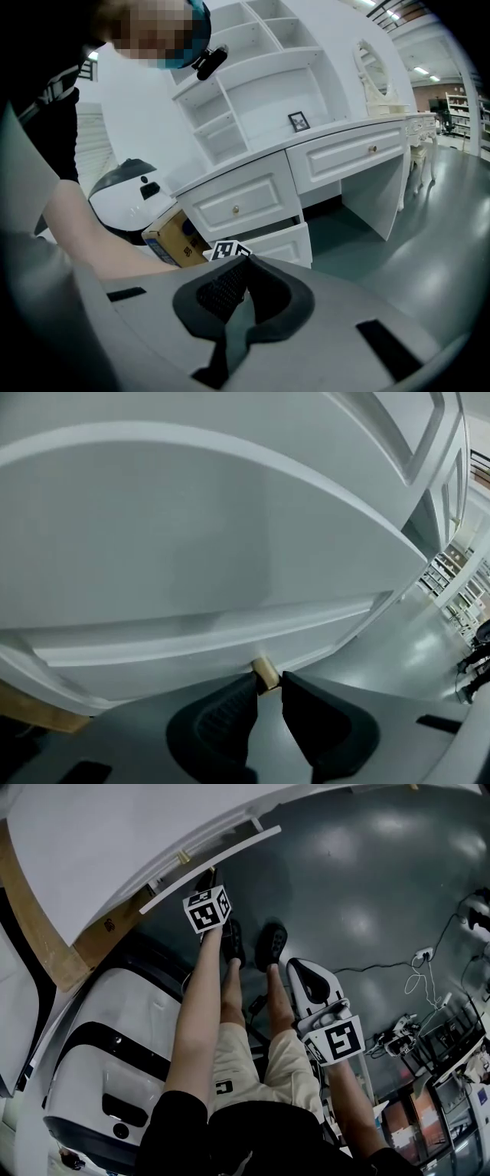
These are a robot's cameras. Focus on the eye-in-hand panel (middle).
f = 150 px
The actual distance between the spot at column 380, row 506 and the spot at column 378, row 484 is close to 1 inch.
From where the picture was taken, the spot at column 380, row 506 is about 4 inches away.
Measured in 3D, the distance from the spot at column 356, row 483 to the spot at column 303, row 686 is 6 inches.
